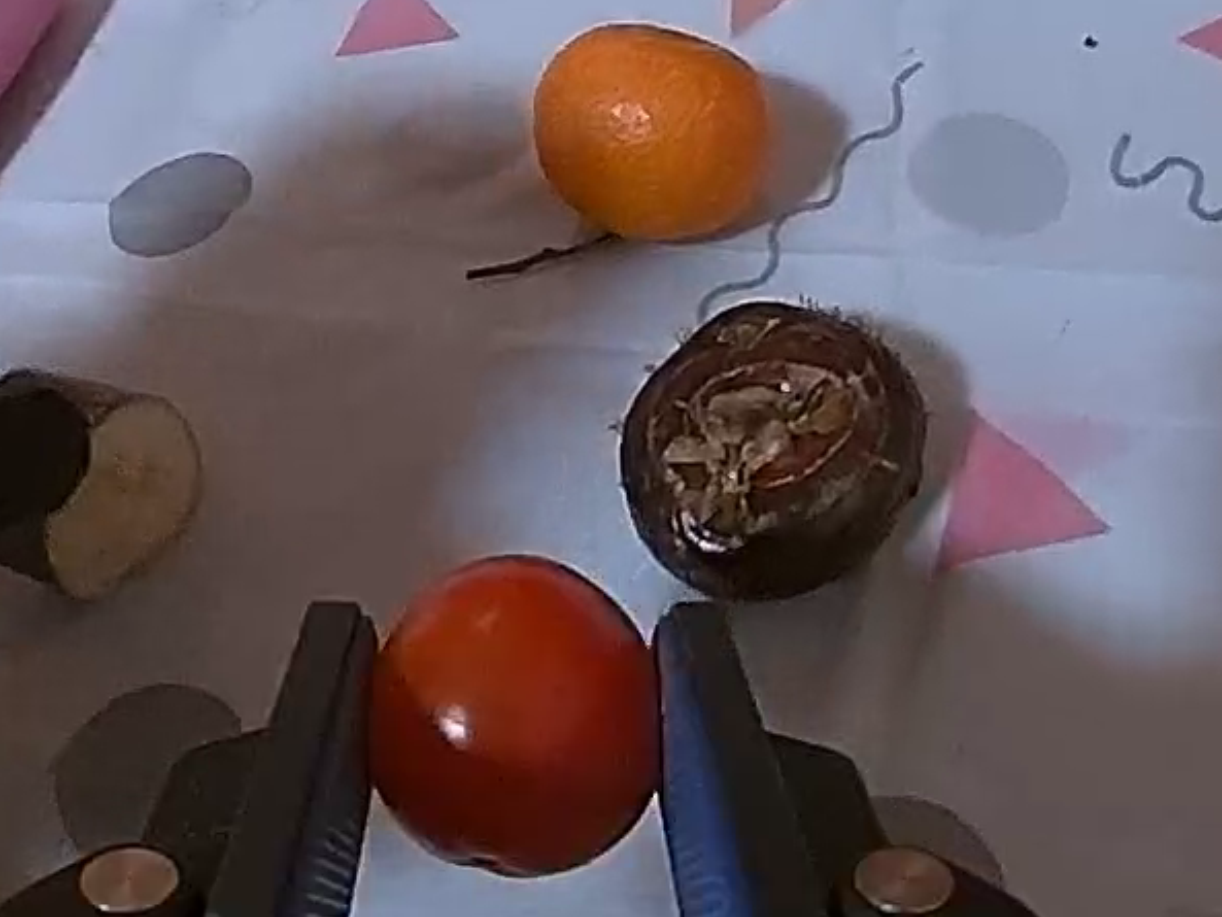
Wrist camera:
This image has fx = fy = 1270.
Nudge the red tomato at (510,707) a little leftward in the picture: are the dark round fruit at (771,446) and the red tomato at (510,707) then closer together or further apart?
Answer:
further apart
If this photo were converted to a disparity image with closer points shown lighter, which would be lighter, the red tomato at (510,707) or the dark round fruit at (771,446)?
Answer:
the red tomato
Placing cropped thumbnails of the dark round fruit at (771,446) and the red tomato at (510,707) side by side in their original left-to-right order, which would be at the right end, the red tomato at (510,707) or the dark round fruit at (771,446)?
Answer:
the dark round fruit
